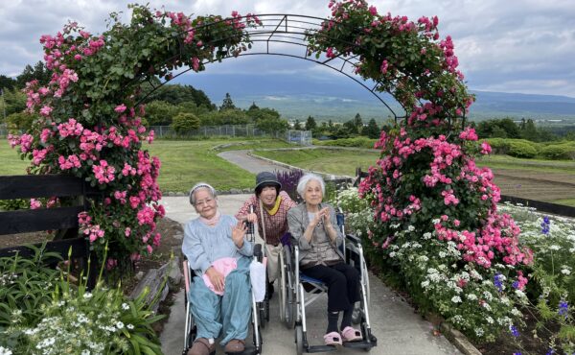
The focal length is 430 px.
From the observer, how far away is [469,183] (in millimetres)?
4180

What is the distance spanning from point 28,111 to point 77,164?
0.96 meters

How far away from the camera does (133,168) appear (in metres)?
3.98

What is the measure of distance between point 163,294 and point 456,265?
2.77 meters

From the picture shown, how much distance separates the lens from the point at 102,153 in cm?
387

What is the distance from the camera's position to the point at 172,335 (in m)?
3.42

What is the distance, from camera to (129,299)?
3439 mm

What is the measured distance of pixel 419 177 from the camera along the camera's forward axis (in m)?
4.27

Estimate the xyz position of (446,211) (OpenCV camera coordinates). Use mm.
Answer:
(1498, 321, 4039)

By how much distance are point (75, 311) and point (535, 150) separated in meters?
24.1

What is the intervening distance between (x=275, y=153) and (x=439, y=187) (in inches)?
891

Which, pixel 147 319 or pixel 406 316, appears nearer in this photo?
pixel 147 319

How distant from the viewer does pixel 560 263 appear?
4.02m

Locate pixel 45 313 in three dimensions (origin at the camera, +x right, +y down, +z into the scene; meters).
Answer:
(-1.27, 0.71, 2.24)

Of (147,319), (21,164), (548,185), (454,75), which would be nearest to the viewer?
(147,319)

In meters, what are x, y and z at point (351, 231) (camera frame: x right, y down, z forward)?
(0.87, 0.74, 5.81)

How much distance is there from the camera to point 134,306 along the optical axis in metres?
2.79

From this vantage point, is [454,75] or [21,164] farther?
[21,164]

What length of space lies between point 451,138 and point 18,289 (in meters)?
3.93

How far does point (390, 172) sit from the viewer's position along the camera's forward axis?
477 cm

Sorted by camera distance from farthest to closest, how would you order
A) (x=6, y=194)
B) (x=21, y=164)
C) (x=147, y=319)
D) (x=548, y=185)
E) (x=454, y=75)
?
(x=21, y=164), (x=548, y=185), (x=454, y=75), (x=6, y=194), (x=147, y=319)

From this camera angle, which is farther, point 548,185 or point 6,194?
point 548,185

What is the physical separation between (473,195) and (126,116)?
3.47m
